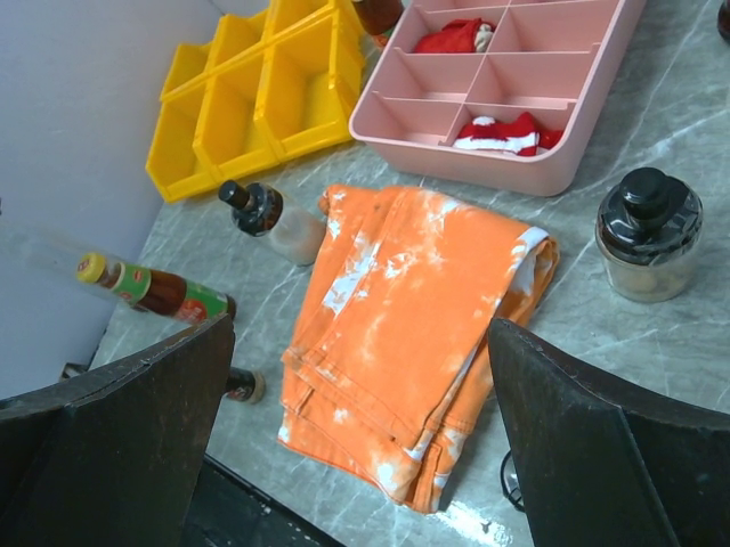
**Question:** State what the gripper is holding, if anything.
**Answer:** Nothing; the gripper is open and empty.

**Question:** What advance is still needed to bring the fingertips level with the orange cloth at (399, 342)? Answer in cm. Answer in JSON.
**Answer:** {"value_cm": 14.1}

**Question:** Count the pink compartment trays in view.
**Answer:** There is one pink compartment tray.

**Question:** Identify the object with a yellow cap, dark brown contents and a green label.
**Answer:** It is a bottle of dark brown liquid, possibly a sauce.

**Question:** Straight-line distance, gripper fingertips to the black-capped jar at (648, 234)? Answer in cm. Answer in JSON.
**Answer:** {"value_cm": 22.2}

